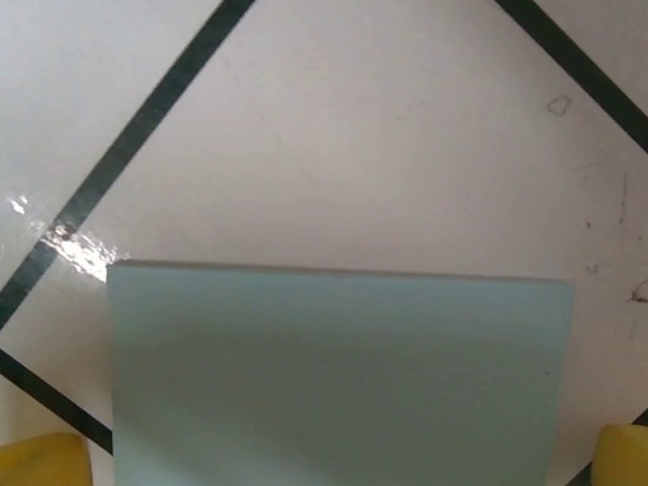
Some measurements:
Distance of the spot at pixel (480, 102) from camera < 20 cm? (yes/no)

Yes.

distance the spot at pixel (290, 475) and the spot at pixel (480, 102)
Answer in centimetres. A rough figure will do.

Approx. 7 cm.

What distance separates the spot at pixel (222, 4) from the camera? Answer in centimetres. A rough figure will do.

Approx. 8 cm.

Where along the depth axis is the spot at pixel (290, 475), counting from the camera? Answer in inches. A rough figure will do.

Approx. 4 in.

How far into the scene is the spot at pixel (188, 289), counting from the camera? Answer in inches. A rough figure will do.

Approx. 3 in.

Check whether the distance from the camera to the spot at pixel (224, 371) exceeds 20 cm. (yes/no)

No.

